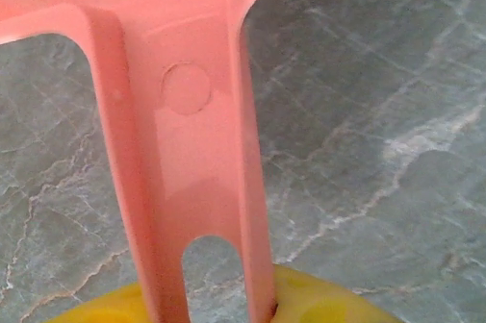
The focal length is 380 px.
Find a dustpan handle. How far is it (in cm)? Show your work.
Position in the image: (171, 72)
Endpoints: (121, 206), (261, 173)
Span in pixels = √((261 − 121)² + (206 − 173)²) = 144 px
Real span ≈ 2.6 cm
Depth = focal length × real span ÷ span in pixels = 380 × 2.6 ÷ 144 = 6.9 cm
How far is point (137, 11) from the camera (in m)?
0.07
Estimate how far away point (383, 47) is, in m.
0.10
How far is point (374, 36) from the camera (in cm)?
9.8
